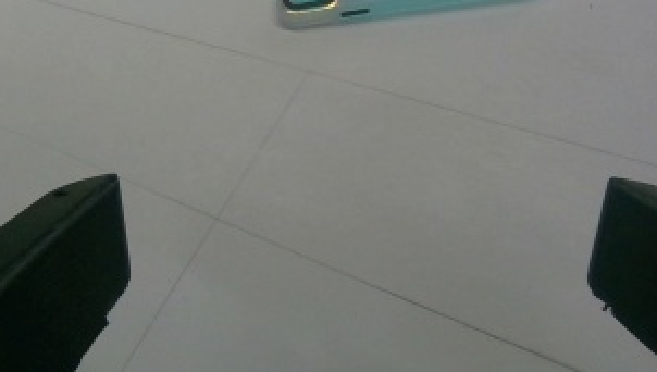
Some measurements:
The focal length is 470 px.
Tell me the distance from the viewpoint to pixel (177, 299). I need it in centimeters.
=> 20 centimeters
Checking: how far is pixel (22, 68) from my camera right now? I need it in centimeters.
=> 28 centimeters
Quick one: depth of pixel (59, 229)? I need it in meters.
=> 0.07 meters
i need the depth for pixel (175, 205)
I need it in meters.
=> 0.22 meters
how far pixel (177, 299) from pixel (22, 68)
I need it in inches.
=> 7 inches
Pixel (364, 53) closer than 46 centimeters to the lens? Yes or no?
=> yes
